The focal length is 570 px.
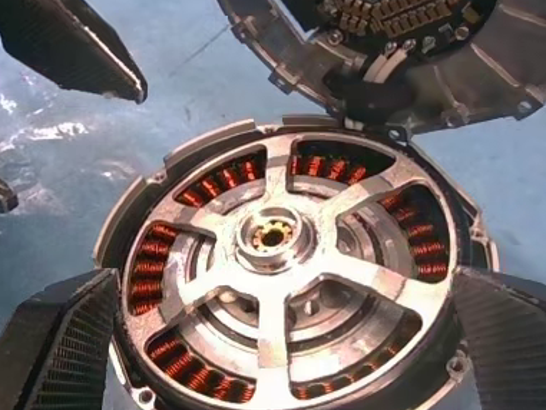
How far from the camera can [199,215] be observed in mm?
144

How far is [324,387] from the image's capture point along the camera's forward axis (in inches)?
4.65

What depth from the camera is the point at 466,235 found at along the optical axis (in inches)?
5.24

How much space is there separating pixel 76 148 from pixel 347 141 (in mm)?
115

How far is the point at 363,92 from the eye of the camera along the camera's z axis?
0.487 ft

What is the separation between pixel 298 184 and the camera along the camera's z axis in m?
0.150

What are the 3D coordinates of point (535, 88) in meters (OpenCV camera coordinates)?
(0.054, -0.024, 0.123)

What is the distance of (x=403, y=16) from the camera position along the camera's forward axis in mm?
132

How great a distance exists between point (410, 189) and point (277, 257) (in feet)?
0.124

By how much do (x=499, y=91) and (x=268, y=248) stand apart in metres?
0.062

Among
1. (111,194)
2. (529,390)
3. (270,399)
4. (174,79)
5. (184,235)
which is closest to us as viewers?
(529,390)

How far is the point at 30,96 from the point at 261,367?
0.177 metres

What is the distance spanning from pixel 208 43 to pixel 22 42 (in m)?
0.107

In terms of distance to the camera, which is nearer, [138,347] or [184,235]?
[138,347]

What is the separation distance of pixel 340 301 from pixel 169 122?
4.70 inches

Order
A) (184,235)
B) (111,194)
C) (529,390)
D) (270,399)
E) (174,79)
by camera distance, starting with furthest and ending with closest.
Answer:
1. (174,79)
2. (111,194)
3. (184,235)
4. (270,399)
5. (529,390)

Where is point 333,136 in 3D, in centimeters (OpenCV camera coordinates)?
(1.6, -1.8, 15.3)

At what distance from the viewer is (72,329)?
0.078 metres

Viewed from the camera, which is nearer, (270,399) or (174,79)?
(270,399)

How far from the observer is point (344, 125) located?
156 millimetres

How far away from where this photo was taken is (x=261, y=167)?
0.157 meters

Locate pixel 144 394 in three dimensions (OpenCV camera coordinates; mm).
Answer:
(-28, 41, 118)
